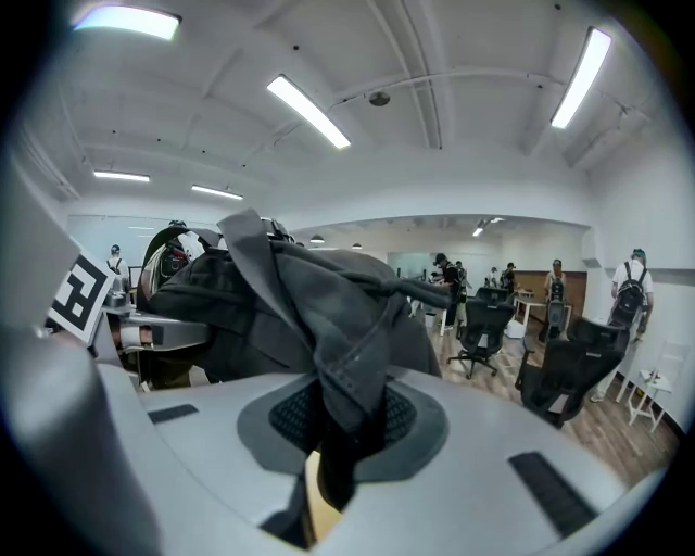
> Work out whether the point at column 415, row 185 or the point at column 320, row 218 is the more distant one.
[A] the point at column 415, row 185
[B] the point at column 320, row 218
B
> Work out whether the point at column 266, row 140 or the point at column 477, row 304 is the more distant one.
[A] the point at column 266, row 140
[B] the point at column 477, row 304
A
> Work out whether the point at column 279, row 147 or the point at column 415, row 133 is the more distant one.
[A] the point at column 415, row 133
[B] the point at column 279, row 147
B
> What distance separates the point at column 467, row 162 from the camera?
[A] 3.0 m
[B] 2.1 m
B
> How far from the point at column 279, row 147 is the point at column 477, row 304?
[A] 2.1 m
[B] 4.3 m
B
